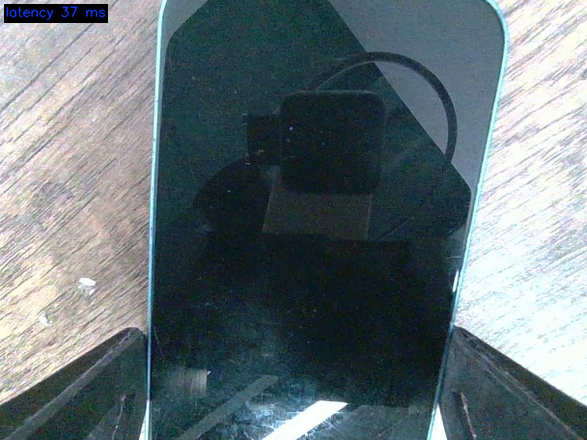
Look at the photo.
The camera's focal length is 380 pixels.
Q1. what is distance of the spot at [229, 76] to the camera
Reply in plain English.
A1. The spot at [229, 76] sits 7.8 centimeters from the camera.

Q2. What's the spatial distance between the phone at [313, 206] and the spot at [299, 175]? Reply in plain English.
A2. The estimated distance from the spot at [299, 175] to the phone at [313, 206] is 0.7 centimeters.

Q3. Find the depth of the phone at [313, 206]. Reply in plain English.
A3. Seen from the camera, the phone at [313, 206] lies at a depth of 8.2 centimeters.

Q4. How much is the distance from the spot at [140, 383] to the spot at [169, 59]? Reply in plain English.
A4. From the spot at [140, 383] to the spot at [169, 59] it is 7.6 centimeters.

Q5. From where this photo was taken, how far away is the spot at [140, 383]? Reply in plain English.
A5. The spot at [140, 383] is at a depth of 9.1 centimeters.

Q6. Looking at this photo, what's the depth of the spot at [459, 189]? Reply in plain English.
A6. Looking through the camera, the spot at [459, 189] is about 8.1 centimeters away.

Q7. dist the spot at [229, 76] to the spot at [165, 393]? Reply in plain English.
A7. The 3D distance between the spot at [229, 76] and the spot at [165, 393] comes to 7.5 centimeters.

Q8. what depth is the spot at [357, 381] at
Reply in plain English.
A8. The spot at [357, 381] is at a depth of 8.8 centimeters.

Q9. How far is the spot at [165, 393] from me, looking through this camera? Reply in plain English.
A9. The scene depth at the spot at [165, 393] is 9.1 centimeters.

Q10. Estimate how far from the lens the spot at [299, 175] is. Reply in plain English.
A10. The spot at [299, 175] lies at roughly 8.1 centimeters from the camera.

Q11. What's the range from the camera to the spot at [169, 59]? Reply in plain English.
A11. Along the camera's viewing axis, the spot at [169, 59] is 7.8 centimeters out.

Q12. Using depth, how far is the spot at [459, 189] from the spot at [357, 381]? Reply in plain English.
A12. From the spot at [459, 189] to the spot at [357, 381] it is 4.9 centimeters.

